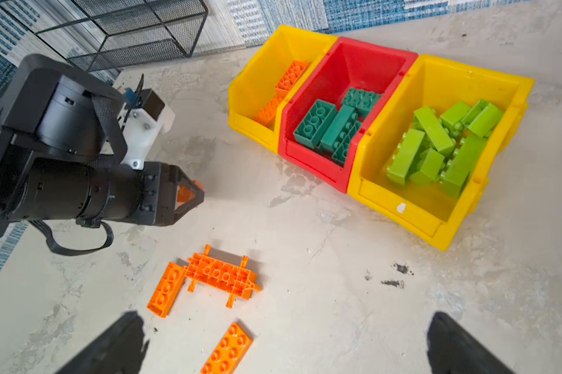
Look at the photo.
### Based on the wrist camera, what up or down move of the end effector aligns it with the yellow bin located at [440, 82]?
Up 1.8 cm

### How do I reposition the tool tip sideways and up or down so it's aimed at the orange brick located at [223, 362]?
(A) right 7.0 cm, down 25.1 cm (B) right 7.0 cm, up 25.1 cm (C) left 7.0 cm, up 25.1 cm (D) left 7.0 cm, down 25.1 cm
D

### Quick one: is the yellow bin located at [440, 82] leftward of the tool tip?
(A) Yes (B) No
B

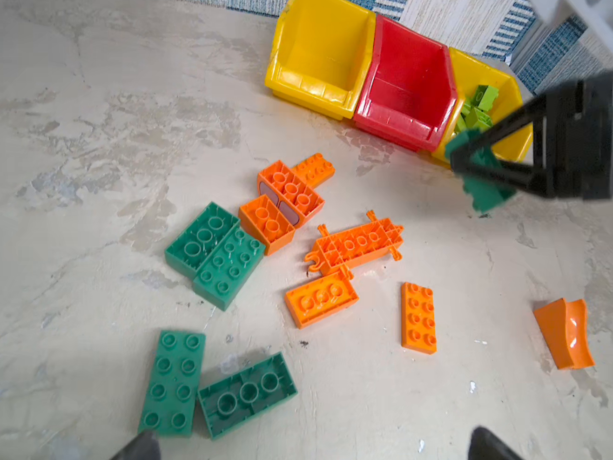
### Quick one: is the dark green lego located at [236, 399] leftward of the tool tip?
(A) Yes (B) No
A

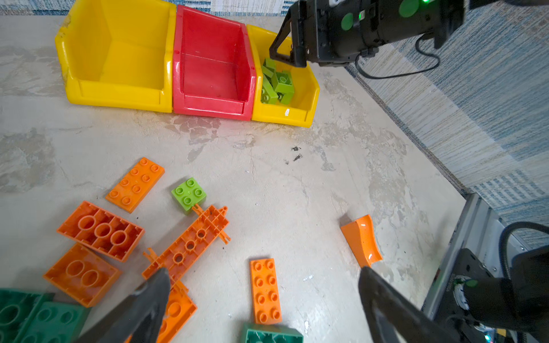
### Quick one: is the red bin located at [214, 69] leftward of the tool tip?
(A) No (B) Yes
B

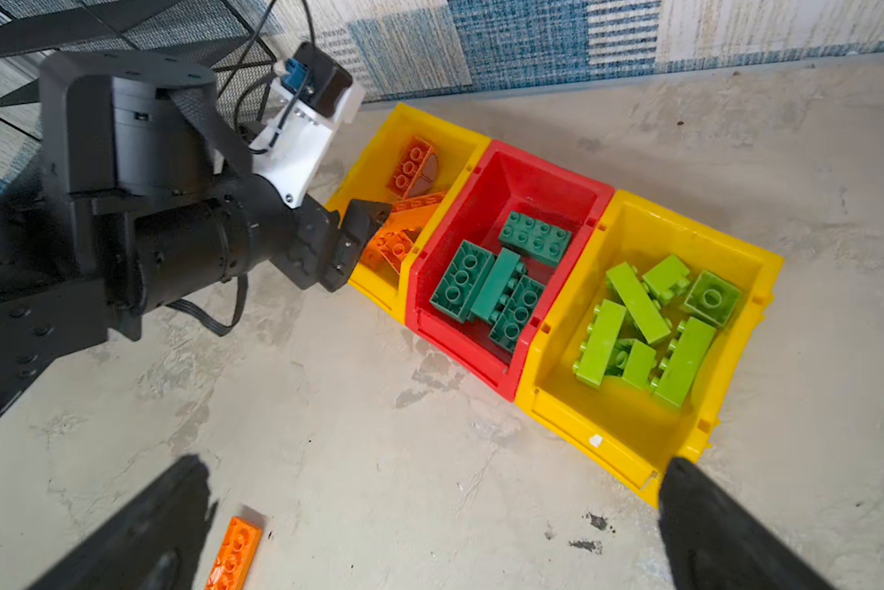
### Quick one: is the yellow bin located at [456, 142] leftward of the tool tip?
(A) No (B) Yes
A

